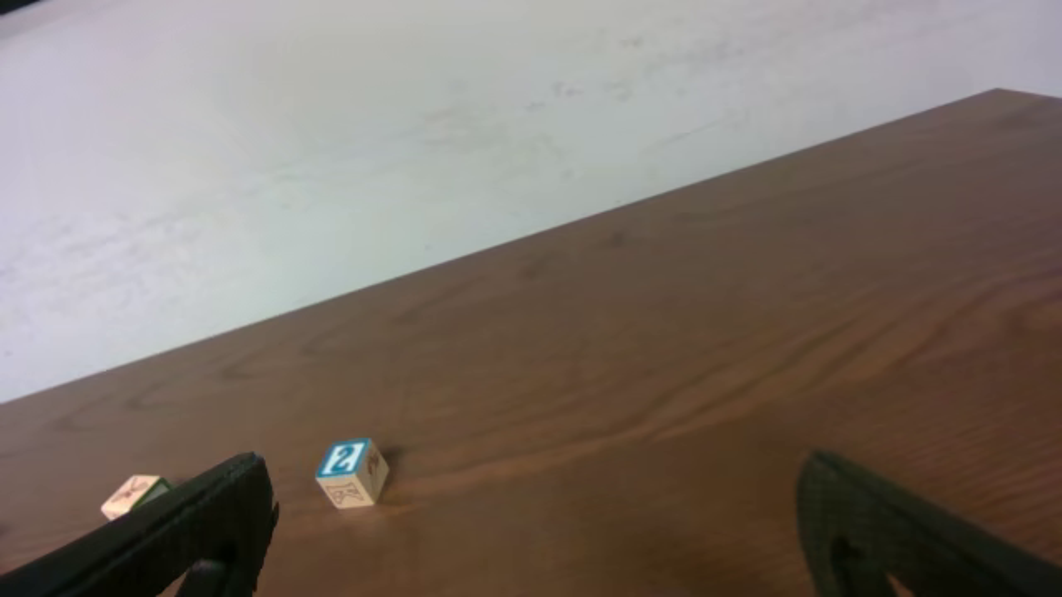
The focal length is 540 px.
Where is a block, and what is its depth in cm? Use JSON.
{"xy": [352, 471], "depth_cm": 32.7}
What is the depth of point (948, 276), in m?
0.360
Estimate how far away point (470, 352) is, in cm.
45.4
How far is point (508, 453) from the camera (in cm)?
34.4
